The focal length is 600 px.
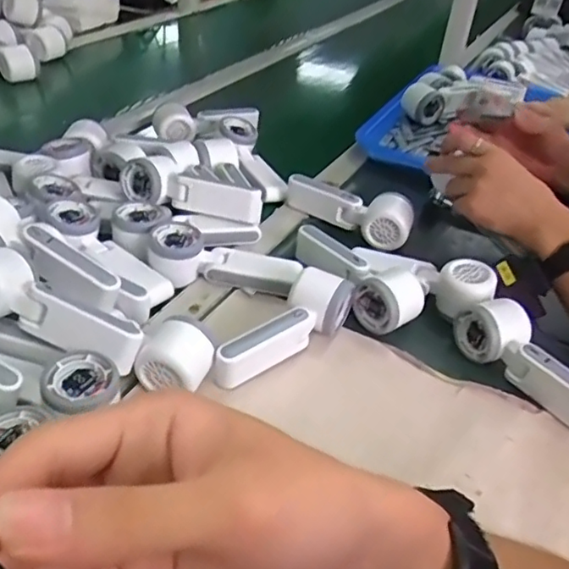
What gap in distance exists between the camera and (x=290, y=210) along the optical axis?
2.575 ft

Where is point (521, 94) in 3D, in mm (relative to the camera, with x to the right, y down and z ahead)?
(417, -335, 1052)

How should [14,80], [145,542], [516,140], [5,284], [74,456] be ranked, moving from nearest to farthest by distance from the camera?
[145,542], [74,456], [5,284], [516,140], [14,80]

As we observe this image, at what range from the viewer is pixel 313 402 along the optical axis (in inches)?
21.66

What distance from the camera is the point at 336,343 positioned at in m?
0.61

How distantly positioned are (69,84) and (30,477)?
43.63 inches

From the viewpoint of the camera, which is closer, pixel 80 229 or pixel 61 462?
pixel 61 462

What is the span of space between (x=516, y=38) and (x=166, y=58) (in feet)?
2.83

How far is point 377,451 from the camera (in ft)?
1.70

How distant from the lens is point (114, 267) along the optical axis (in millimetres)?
634

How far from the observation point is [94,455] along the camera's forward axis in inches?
7.19

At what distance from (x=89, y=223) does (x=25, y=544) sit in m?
0.54

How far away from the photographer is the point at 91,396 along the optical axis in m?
0.46

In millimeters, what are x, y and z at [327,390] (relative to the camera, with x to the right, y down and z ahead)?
(40, 99, 555)

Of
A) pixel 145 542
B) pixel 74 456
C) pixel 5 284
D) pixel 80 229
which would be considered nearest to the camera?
pixel 145 542

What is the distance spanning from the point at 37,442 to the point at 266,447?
6.9 centimetres

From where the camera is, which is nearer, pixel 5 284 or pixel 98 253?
pixel 5 284

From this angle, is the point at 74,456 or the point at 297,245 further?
the point at 297,245

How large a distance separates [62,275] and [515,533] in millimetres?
446

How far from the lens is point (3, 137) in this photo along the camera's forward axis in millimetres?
1075

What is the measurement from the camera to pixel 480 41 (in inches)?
55.24

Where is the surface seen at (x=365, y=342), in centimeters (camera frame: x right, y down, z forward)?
(8.3, 6.0, 61.4)

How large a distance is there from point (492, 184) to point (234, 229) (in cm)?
28.8
